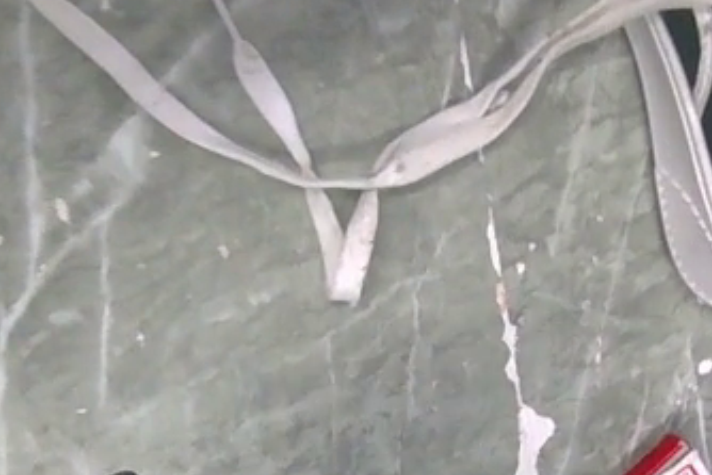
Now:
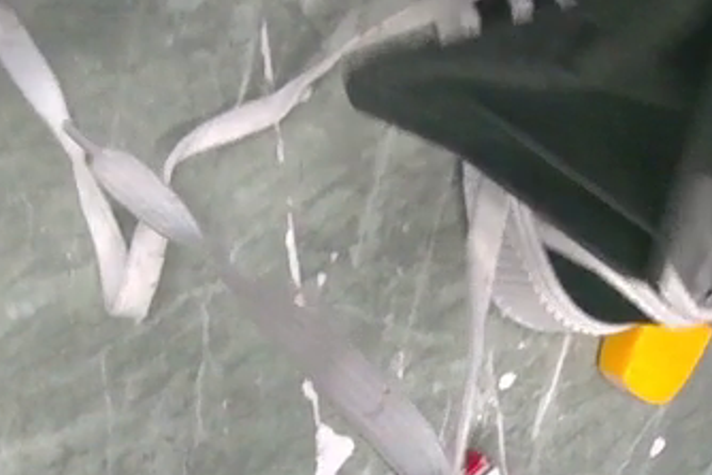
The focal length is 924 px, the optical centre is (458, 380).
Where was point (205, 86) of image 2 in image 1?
[412, 95]
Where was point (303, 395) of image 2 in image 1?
[506, 377]
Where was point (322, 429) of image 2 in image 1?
[524, 409]
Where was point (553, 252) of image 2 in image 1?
out of view
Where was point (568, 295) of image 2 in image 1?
out of view
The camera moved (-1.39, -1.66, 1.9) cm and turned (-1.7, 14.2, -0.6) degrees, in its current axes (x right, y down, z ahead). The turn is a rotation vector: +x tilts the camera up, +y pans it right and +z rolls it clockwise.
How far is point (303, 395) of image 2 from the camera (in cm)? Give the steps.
In image 1: (506, 377)
Lens distortion: small
With the camera's turn undone = (506, 377) rotated by (1.7, -14.2, 0.6) degrees = (275, 348)
Shift in y = 348 - 395 = -47 px
Pixels from centre = 348 - 380 = -32 px
Depth = (focal length * move down - pixels from centre * move ahead) / shift = (924 * (-1.66) - (-32) * 1.9) / (-47) = (-1533.84 - (-60.8)) / (-47) = -1473.04 / (-47) = 31.3 cm
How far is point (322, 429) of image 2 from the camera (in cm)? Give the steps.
In image 1: (524, 409)
Lens distortion: small
With the camera's turn undone = (524, 409) rotated by (1.7, -14.2, 0.6) degrees = (293, 381)
Shift in y = 381 - 429 = -48 px
Pixels from centre = 381 - 380 = 1 px
Depth = (focal length * move down - pixels from centre * move ahead) / shift = (924 * (-1.66) - 1 * 1.9) / (-48) = (-1533.84 - 1.9) / (-48) = -1535.74 / (-48) = 32.0 cm
